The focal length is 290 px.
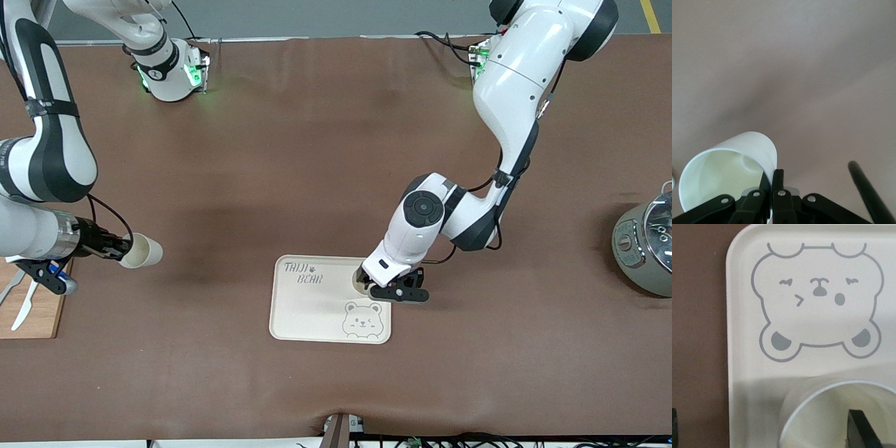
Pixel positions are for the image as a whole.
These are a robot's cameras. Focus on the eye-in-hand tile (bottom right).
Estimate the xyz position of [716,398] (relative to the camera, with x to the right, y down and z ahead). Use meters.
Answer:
(-0.050, 0.046, 0.216)

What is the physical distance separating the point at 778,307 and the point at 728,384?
0.219 feet

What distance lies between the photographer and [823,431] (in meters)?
0.22

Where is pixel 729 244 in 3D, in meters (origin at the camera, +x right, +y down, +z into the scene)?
(-0.042, -0.070, 0.217)

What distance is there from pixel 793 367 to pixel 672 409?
96 millimetres

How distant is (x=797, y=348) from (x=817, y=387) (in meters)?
0.03

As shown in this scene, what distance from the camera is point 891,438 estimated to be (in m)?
0.21

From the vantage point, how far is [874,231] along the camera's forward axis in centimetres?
22.3

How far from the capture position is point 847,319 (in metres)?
0.22

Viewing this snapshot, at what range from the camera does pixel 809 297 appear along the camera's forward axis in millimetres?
220

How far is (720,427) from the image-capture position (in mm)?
217

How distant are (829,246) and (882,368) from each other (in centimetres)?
10.3

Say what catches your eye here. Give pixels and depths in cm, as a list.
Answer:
- cup (822, 433): 22.1 cm

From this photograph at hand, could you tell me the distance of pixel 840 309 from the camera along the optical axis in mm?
223

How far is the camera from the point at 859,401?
0.22 meters
